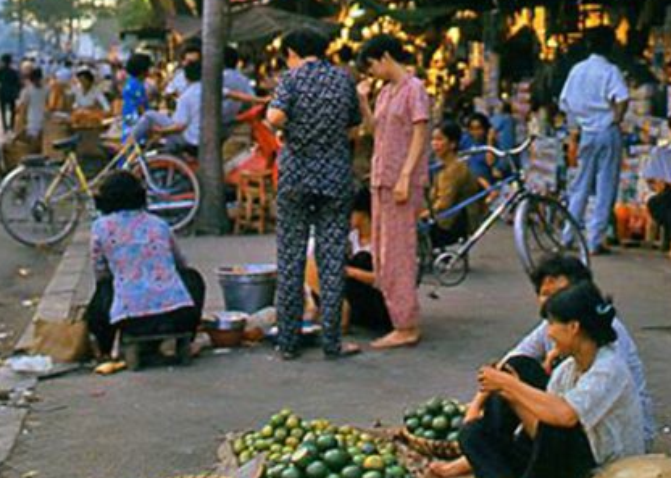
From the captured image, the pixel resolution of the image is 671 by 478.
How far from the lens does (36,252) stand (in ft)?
45.4

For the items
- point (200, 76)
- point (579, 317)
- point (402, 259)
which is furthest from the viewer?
point (200, 76)

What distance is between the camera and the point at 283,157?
8.39 metres

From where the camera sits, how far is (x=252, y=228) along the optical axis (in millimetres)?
14332

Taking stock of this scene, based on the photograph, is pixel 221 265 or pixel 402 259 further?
pixel 221 265

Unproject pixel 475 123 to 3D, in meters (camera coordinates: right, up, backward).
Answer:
(1.61, 1.33, -16.14)

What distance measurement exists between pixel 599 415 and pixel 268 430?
164cm

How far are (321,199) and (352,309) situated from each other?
38.5 inches

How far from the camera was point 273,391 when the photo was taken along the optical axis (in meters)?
7.52

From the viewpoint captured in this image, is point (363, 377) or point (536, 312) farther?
point (536, 312)

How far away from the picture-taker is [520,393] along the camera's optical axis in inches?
193

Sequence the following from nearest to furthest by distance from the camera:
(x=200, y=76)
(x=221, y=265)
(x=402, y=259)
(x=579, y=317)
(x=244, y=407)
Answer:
(x=579, y=317), (x=244, y=407), (x=402, y=259), (x=221, y=265), (x=200, y=76)

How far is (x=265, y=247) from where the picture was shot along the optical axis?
1299 centimetres

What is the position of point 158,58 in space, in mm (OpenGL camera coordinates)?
(-5493, 5646, -44620)

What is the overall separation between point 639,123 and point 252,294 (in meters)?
5.41

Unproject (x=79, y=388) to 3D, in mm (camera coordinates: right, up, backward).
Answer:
(-1345, -787, -7692)

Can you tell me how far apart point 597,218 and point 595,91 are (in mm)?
1145

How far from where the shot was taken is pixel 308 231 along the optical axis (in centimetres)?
846

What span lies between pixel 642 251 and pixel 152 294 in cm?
616

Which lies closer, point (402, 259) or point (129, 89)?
point (402, 259)

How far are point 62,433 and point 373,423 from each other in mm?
1453

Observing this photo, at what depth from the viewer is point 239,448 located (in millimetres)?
6106

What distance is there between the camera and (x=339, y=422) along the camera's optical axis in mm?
6863
